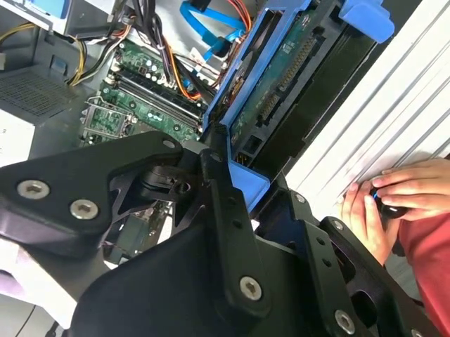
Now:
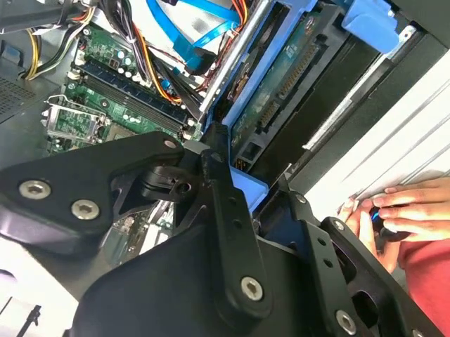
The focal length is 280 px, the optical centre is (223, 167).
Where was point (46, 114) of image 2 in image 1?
[85, 112]
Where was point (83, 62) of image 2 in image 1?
[118, 68]
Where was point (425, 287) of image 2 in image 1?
[433, 274]
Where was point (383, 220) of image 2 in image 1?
[382, 198]
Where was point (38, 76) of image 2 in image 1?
[79, 82]
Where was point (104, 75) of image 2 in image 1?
[134, 79]
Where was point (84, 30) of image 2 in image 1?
[120, 44]
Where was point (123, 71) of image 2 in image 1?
[150, 76]
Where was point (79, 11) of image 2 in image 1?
[118, 29]
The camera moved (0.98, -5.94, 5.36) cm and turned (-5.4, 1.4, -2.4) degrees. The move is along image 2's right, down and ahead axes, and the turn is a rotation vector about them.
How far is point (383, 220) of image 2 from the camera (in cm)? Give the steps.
In image 1: (382, 198)
Lens distortion: small
Corrected for the turn = (382, 198) rotated by (5.4, -1.4, 2.4) degrees = (371, 178)
Shift in y = 178 - 220 = -42 px
Pixels from centre = 178 - 167 = 11 px
Depth = (focal length * move down - pixels from centre * move ahead) / shift = (280 * (-5.94) - 11 * 5.36) / (-42) = (-1663.2 - 58.96) / (-42) = -1722.16 / (-42) = 41.0 cm
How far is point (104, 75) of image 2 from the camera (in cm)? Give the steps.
In image 1: (134, 79)
Lens distortion: small
Corrected for the turn = (134, 79) rotated by (5.4, -1.4, 2.4) degrees = (128, 44)
Shift in y = 44 - 75 = -31 px
Pixels from centre = 44 - 167 = -123 px
Depth = (focal length * move down - pixels from centre * move ahead) / shift = (280 * (-5.94) - (-123) * 5.36) / (-31) = (-1663.2 - (-659.28)) / (-31) = -1003.92 / (-31) = 32.4 cm
